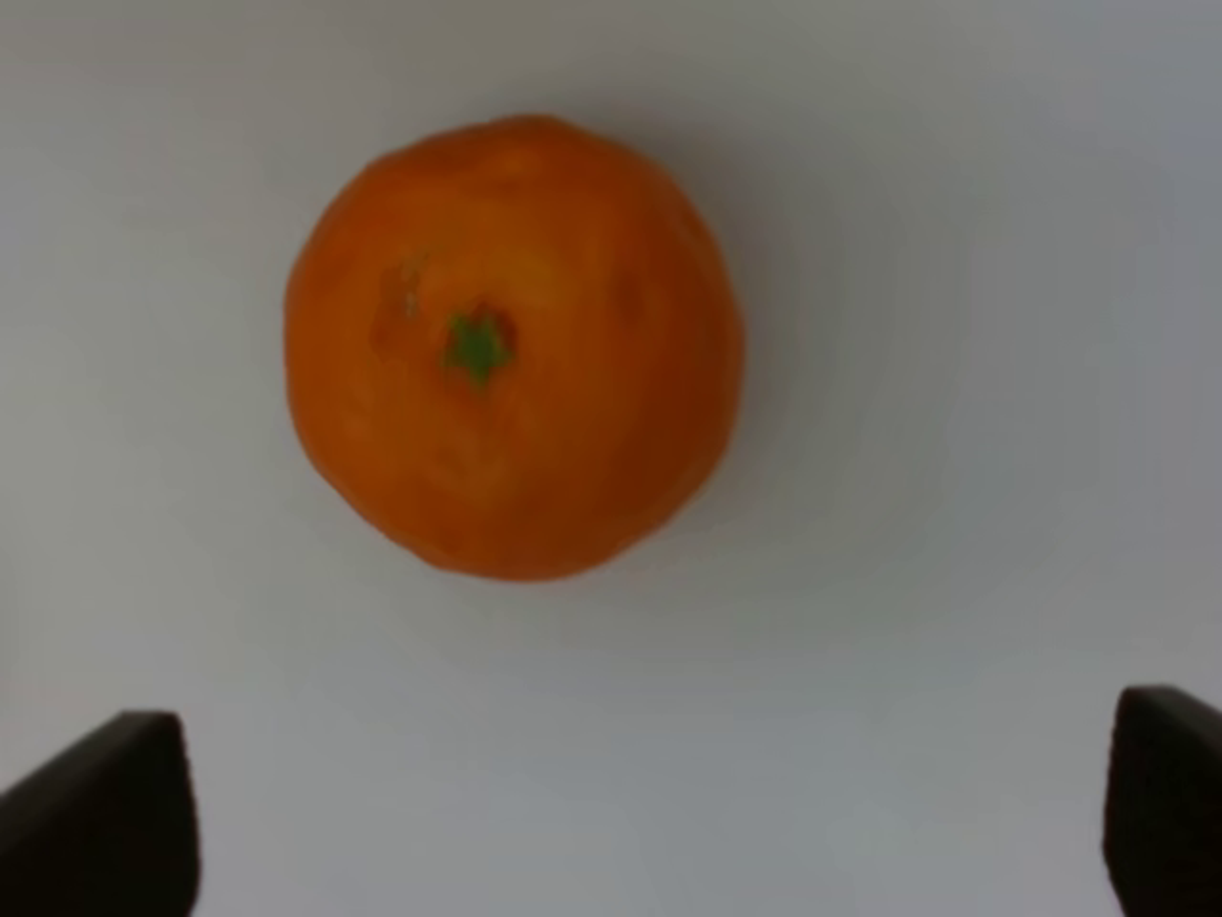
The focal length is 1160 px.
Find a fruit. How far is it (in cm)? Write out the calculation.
Location: (516, 329)
Opposite edges: (443, 134), (579, 570)
Span in the image = √((579 - 443)² + (570 - 134)²) = 457 px
Actual span ≈ 7.4 cm
Distance from the camera = focal length · actual span / span in the image = 1160 · 7.4 / 457 = 18.8 cm
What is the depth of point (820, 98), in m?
0.22
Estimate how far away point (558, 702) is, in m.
0.23
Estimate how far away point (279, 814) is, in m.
0.23
